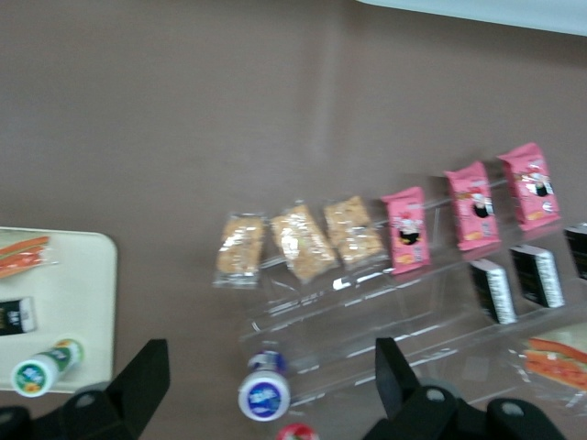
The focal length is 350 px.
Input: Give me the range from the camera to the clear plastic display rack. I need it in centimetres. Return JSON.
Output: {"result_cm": 58.3}
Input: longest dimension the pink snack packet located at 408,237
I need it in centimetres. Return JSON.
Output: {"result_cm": 11.5}
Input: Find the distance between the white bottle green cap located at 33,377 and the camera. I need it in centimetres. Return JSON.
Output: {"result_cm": 49.5}
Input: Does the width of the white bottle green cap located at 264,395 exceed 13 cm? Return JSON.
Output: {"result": false}
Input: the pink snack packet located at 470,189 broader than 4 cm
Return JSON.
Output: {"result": true}
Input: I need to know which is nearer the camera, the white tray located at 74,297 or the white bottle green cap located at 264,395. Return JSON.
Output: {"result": "white bottle green cap"}
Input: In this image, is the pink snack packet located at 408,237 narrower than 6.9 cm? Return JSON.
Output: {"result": true}
